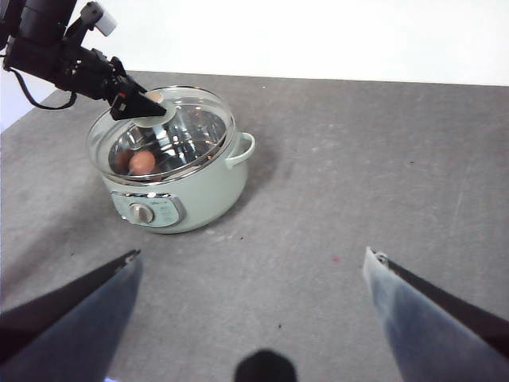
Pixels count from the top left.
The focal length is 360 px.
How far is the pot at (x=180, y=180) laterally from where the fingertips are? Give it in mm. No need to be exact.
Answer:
left: 117 millimeters
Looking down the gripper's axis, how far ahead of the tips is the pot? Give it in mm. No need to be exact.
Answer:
about 378 millimeters
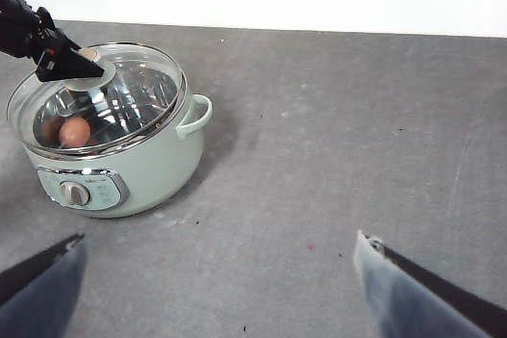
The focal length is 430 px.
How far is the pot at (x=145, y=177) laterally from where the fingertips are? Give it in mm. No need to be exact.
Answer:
left: 107 millimeters
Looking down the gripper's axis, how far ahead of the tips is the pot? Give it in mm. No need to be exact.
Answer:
about 397 millimeters
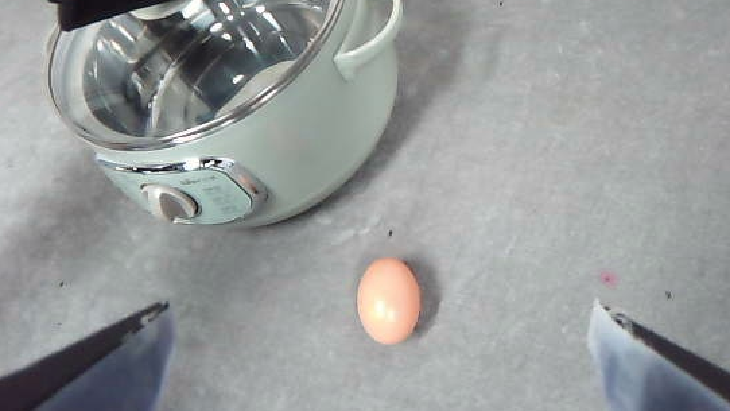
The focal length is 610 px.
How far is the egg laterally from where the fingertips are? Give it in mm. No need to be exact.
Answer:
left: 4 millimeters
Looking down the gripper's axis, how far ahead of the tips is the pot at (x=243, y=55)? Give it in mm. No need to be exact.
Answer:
about 425 millimeters
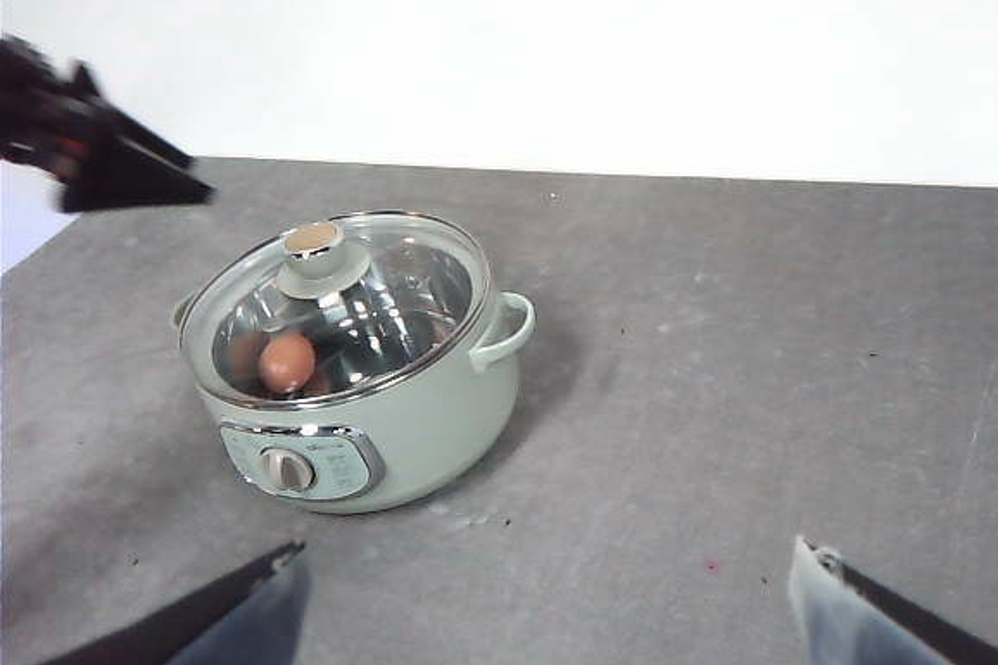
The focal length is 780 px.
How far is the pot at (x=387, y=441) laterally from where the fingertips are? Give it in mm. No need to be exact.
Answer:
left: 125 millimeters
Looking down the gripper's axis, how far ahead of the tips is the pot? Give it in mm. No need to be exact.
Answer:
about 387 millimeters
